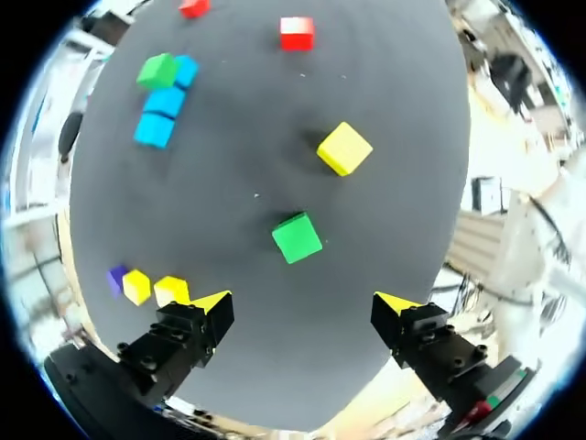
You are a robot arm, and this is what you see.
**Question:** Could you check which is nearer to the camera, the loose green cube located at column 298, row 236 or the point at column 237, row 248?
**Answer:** the loose green cube located at column 298, row 236

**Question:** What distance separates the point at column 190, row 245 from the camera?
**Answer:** 18.0 centimeters

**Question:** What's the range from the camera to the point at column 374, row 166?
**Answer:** 16.6 centimeters

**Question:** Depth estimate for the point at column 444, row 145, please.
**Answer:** 15.9 centimeters

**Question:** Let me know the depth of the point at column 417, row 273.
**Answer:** 18.5 centimeters

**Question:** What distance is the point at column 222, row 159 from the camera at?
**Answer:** 16.5 centimeters

